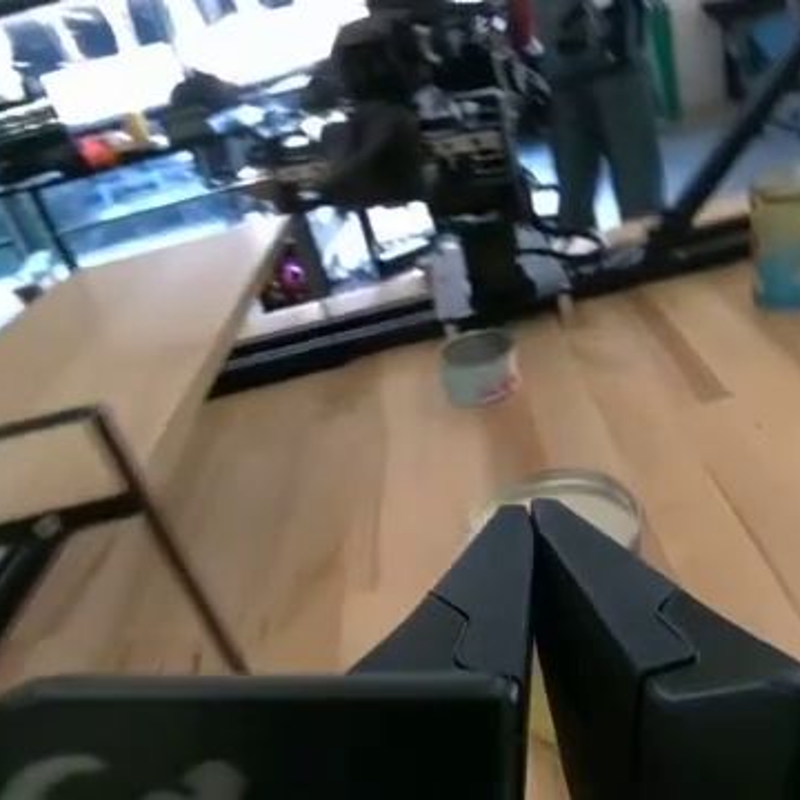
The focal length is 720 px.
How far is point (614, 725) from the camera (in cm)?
6.7
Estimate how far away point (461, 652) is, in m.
0.062
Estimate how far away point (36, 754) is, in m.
0.036
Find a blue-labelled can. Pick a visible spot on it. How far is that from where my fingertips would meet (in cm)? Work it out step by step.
Where the fingertips would meet: at (524, 533), depth ≈ 11.0 cm
Blue-labelled can: at (798, 196), depth ≈ 51.3 cm
Ahead = object depth - fingertip depth = 51.3 - 11.0 = 40.3 cm
Right of the fingertips ≈ 23.4 cm
Down from the fingertips ≈ -17.0 cm
Straight-line distance = √(ahead² + right² + down²) = √(40.3² + 23.4² + (-17.0)²) = 49.6 cm
